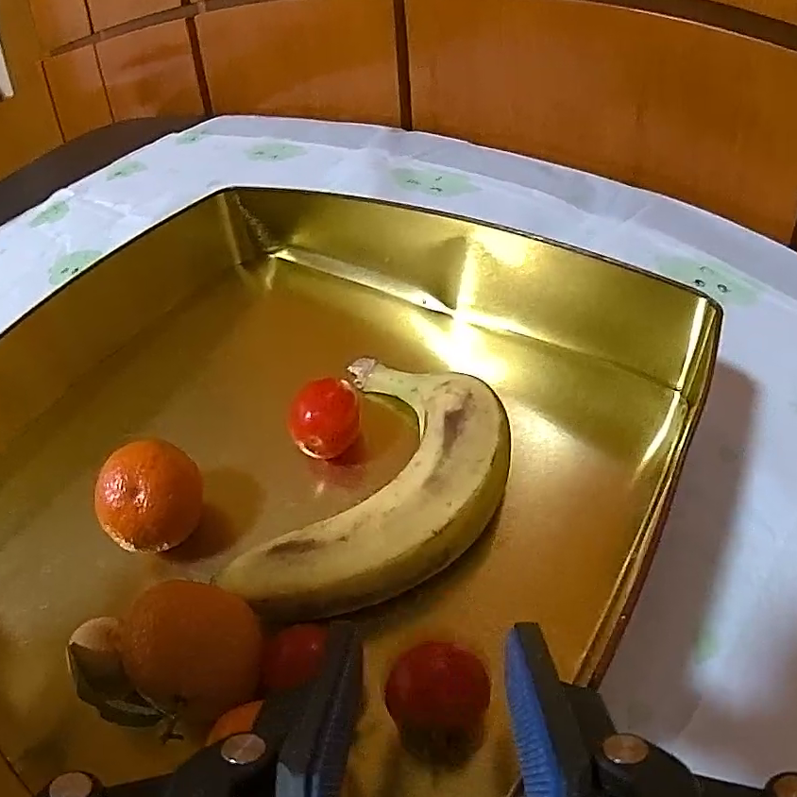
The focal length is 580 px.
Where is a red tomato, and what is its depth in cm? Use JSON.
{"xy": [438, 689], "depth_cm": 13.6}
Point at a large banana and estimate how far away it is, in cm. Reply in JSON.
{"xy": [408, 515], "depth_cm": 17.0}
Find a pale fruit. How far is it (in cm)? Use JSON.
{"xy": [93, 647], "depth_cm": 14.6}
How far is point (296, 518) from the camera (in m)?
0.206
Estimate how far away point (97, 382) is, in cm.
26.1
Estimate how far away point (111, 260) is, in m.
0.250
